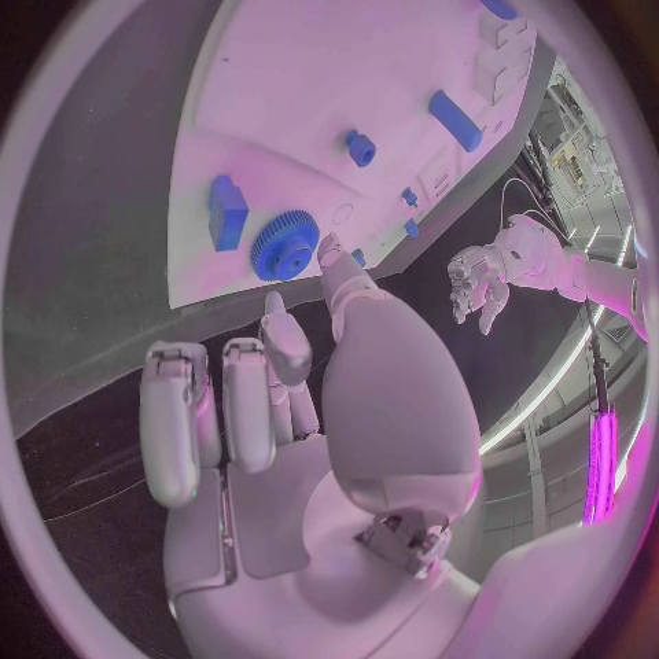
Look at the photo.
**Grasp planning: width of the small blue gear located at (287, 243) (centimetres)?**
~5.6 cm

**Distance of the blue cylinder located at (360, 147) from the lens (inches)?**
~3.0 in

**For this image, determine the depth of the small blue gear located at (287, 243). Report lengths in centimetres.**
~13.1 cm

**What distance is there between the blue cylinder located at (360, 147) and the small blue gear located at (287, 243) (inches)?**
~2.9 in

